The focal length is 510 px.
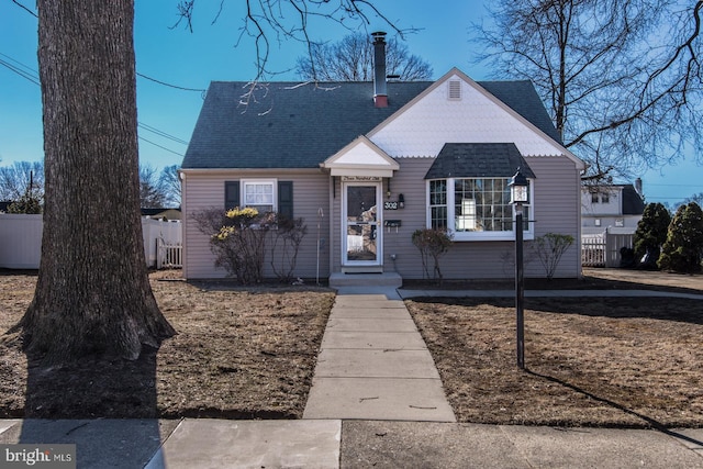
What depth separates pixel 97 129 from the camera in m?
4.98

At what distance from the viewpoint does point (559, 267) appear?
13.5 meters

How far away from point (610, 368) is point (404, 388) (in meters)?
2.30

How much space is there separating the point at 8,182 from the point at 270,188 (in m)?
58.8

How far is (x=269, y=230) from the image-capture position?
12.7 metres

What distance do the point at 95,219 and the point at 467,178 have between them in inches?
372

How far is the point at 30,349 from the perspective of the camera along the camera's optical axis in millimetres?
4906

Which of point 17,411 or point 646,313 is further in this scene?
point 646,313

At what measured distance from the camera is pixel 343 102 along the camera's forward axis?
1517 centimetres

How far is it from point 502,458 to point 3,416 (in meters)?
3.71

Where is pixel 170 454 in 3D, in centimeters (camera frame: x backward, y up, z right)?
(-334, -145, -120)

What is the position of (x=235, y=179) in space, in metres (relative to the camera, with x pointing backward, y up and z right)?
(-13.23, 1.44, -3.04)

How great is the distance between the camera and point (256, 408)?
4090 millimetres

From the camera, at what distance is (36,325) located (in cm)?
504

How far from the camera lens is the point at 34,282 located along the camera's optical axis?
1231 cm

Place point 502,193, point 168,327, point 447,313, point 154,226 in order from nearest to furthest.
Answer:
point 168,327 < point 447,313 < point 502,193 < point 154,226

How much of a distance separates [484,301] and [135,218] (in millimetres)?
6812

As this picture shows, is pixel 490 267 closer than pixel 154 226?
Yes

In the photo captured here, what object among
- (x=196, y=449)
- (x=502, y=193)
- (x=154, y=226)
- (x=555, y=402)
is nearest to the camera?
(x=196, y=449)

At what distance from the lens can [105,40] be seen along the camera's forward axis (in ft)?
16.7

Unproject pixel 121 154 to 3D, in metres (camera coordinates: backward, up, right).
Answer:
(-5.13, 0.81, -2.34)

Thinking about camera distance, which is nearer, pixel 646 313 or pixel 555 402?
pixel 555 402

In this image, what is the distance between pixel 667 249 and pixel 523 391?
16720 mm
